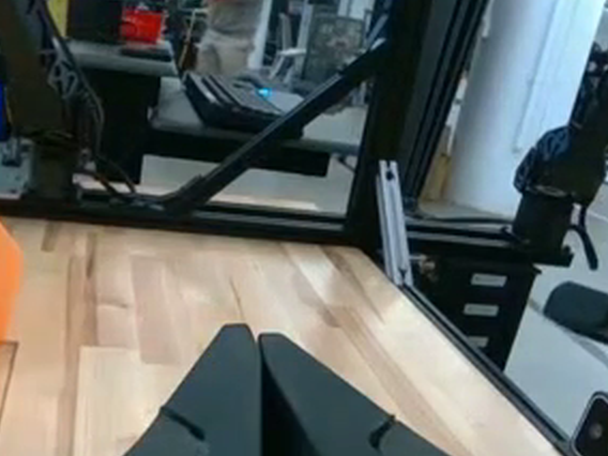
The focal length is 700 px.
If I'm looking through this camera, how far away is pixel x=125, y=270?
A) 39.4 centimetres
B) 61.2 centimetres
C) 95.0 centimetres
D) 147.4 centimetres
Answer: B
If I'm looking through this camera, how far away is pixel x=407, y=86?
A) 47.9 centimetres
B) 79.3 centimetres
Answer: B
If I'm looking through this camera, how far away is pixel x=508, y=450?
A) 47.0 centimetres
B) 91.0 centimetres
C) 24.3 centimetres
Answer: A
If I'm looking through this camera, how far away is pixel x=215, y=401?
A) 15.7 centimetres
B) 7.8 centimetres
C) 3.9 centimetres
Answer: B
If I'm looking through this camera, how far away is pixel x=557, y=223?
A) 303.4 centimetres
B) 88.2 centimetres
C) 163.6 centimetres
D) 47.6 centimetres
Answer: B
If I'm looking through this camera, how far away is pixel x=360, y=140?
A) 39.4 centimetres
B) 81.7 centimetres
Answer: B
